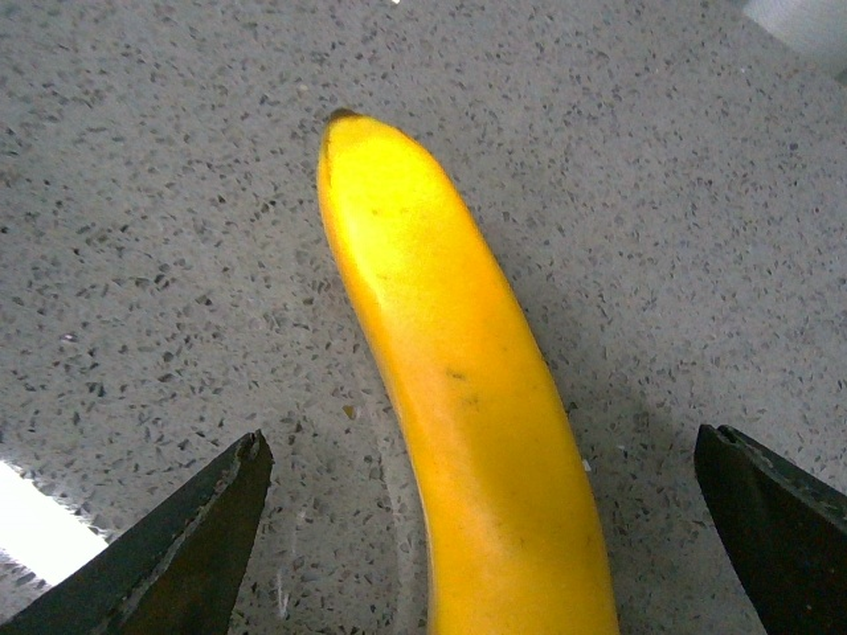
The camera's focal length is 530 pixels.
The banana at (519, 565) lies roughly 0.9 in from the fingertips.
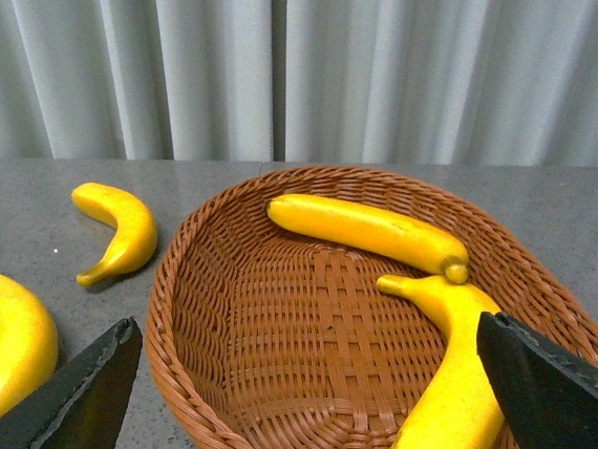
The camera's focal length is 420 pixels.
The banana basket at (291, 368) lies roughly 7.4 in from the fingertips.
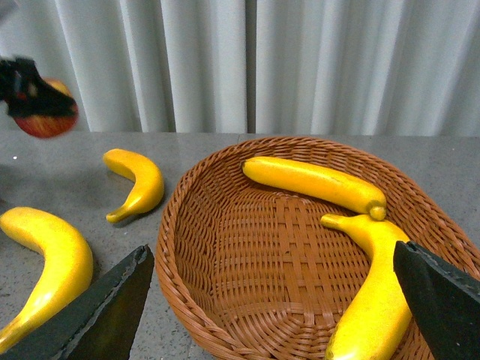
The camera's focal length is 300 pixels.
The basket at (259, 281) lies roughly 7.4 in from the fingertips.
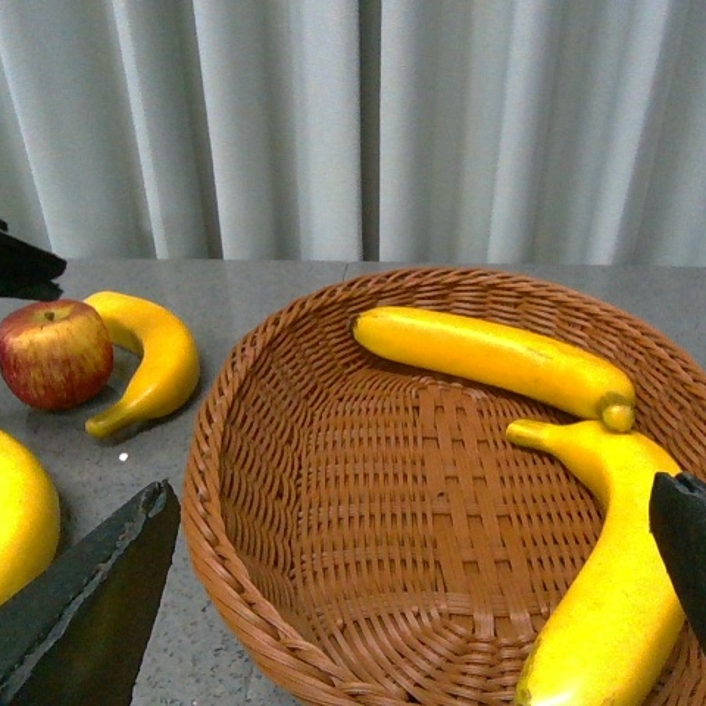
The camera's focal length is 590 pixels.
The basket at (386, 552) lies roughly 7.4 in from the fingertips.
